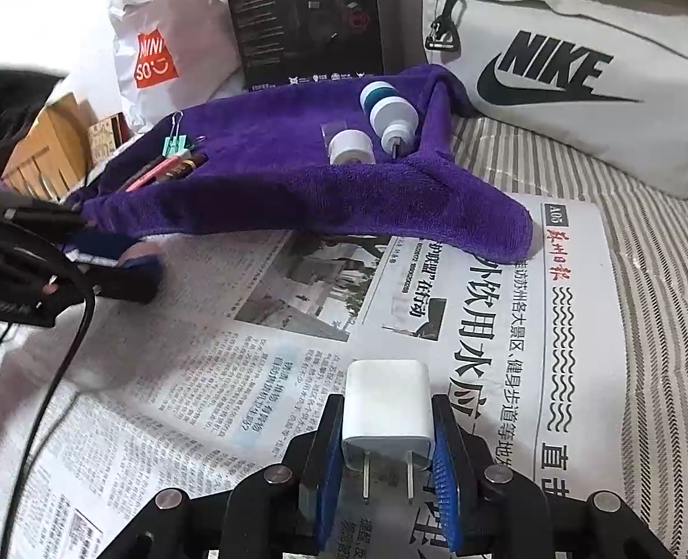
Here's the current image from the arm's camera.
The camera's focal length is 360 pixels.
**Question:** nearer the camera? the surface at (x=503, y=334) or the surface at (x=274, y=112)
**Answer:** surface at (x=503, y=334)

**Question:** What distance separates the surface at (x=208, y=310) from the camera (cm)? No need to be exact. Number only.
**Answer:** 18

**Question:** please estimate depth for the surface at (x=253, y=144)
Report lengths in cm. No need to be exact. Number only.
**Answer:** 32

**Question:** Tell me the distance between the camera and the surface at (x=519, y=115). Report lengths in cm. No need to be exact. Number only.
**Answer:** 26

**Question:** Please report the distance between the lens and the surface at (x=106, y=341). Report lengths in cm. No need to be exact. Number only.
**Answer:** 18

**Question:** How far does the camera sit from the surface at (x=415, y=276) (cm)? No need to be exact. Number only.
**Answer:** 17

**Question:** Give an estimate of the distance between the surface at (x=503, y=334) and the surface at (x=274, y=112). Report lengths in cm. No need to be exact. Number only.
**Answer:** 33

